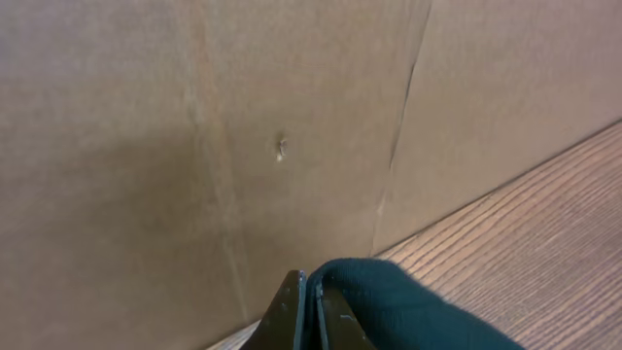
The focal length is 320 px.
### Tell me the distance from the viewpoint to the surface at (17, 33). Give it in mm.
96 mm

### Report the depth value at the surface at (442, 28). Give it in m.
0.192 m

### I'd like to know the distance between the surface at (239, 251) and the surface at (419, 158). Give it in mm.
168 mm

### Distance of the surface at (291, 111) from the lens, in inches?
6.7 in

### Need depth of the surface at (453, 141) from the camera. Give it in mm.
288 mm

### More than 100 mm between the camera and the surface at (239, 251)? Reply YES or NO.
YES

